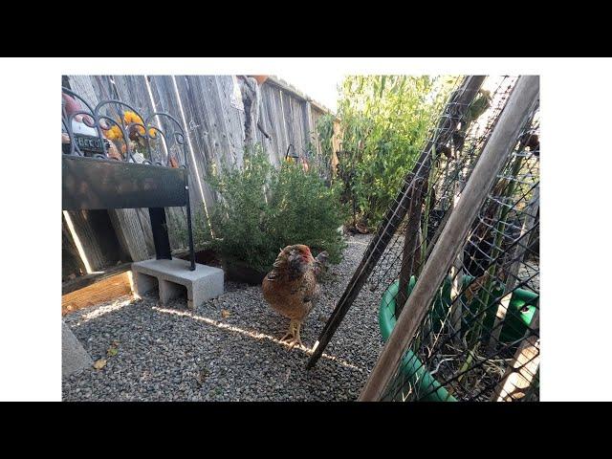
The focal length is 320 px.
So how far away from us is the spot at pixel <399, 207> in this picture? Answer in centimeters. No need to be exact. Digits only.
82
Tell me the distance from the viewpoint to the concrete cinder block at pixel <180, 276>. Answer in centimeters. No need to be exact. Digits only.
124
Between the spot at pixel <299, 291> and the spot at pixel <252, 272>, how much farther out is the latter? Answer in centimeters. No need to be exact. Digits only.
46
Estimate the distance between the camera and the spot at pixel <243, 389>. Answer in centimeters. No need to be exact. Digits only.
89
